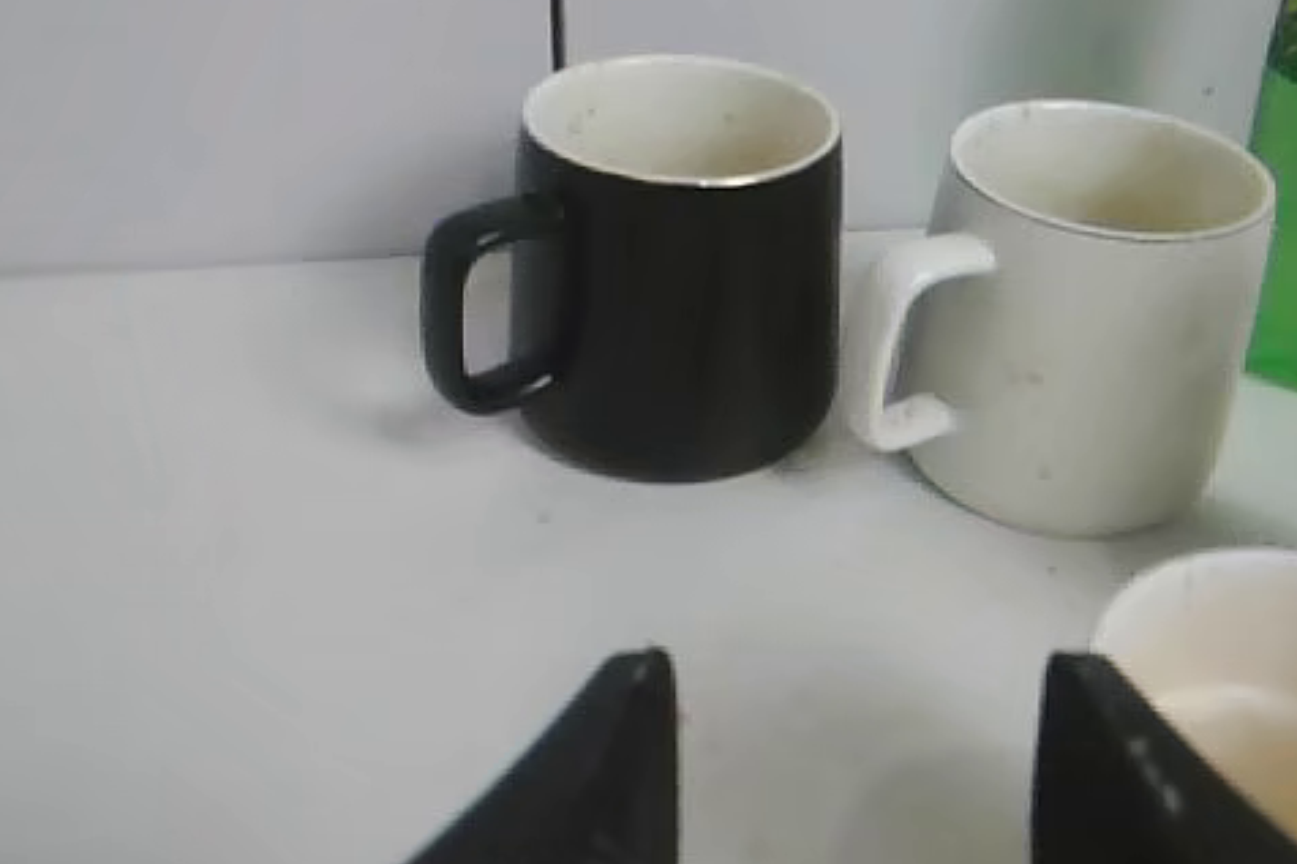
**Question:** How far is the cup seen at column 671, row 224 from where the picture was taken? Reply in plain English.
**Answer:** It's roughly 313 mm from the lens.

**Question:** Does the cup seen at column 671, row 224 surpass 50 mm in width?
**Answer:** yep

